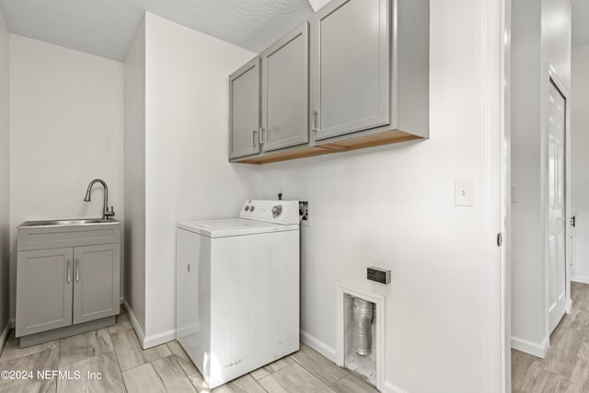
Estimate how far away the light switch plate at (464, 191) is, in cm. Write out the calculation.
Endpoints: (463, 179), (463, 206)
Physical span ≈ 12.5 cm
Apparent span = 206 - 179 = 27 px
Focal length ≈ 290 px
Depth = focal length * physical span / apparent span = 290 * 12.5 / 27 = 134.3 cm
